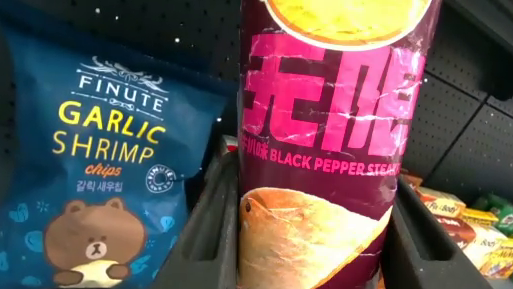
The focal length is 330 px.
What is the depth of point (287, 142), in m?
0.082
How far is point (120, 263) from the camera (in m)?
0.301
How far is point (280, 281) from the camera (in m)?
0.092
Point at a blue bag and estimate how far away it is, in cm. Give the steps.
Pixel: (118, 112)
Edges: (87, 287), (115, 45)
Size in pixels = sqrt((115 - 87)**2 + (287 - 45)**2) = 244 px
Physical size ~ 22.2 cm
Depth = focal length * physical size / size in pixels = 330 * 22.2 / 244 = 30.0 cm
